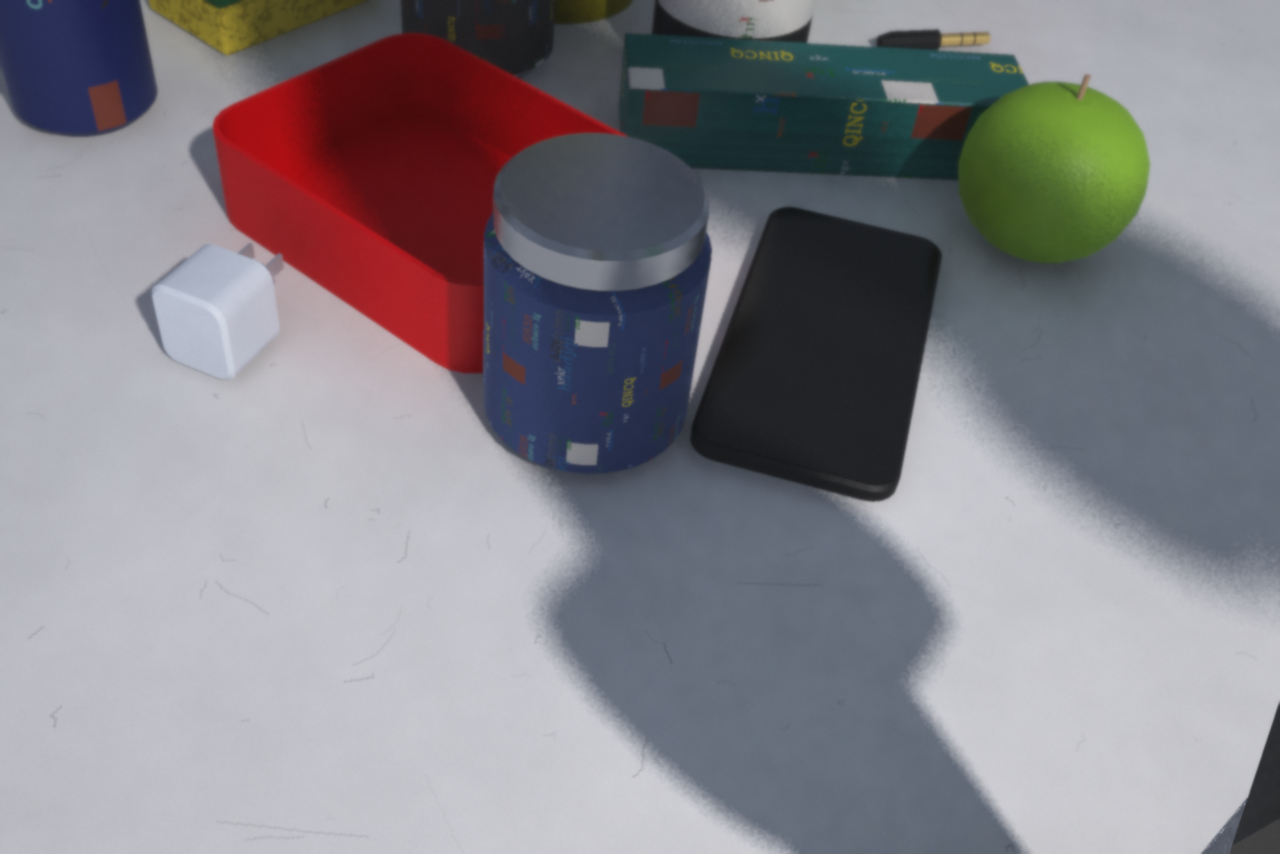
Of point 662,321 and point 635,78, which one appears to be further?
point 635,78

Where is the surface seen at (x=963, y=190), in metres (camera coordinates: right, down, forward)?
(0.136, -0.099, 0.540)

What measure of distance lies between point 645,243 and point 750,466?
0.103 meters

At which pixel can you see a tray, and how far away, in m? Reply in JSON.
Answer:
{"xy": [394, 173], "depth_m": 0.554}

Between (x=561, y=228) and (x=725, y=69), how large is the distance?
21.9cm

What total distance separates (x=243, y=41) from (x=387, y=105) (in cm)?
9.3

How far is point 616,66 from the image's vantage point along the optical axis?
2.102 ft

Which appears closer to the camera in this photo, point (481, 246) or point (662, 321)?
point (662, 321)

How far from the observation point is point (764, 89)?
559mm

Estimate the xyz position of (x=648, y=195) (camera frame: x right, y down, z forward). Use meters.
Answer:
(0.003, -0.071, 0.398)

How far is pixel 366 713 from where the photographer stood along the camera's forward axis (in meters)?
0.370

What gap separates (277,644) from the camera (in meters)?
0.383

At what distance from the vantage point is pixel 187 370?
46.2 centimetres

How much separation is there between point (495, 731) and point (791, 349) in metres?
0.193

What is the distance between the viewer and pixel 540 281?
15.30 inches

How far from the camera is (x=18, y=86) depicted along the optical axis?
1.767 ft

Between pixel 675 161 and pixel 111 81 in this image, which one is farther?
pixel 111 81

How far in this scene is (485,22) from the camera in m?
0.592

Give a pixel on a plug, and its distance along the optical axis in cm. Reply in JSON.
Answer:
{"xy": [929, 39], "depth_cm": 67.2}
